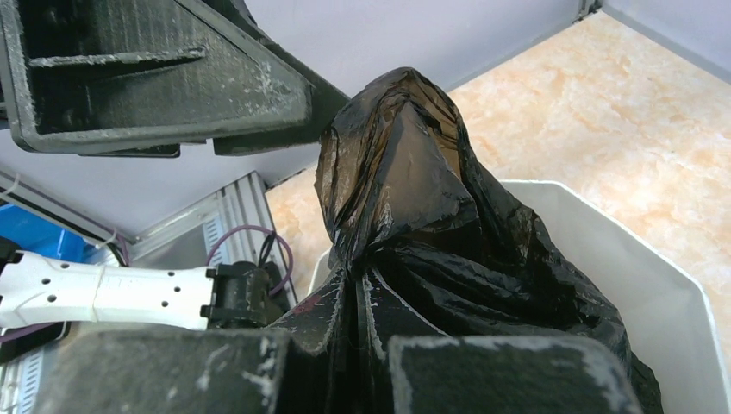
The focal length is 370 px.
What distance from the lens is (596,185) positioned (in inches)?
20.24

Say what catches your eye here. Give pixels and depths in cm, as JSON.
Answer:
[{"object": "bag", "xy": [431, 242], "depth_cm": 13.7}, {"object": "bin", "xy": [681, 318], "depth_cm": 18.7}]

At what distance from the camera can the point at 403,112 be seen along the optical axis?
0.141 meters

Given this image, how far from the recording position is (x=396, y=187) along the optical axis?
13.0 centimetres

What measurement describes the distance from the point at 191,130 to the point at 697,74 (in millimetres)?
728

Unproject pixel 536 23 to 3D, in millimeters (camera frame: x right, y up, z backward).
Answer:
(329, 357, -710)

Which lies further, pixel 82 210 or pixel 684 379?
pixel 82 210

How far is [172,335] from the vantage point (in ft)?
0.109

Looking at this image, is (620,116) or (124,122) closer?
(124,122)

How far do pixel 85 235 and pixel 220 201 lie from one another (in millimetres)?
236

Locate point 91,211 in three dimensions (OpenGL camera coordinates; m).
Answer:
(-0.487, -0.004, -0.655)

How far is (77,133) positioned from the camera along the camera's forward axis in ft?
0.353

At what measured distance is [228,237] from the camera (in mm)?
660

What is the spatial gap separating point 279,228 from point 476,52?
495 millimetres

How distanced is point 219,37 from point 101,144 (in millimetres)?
48

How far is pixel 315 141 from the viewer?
165 mm

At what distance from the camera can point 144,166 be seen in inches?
24.75

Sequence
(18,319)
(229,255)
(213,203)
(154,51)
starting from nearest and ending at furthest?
1. (154,51)
2. (18,319)
3. (229,255)
4. (213,203)
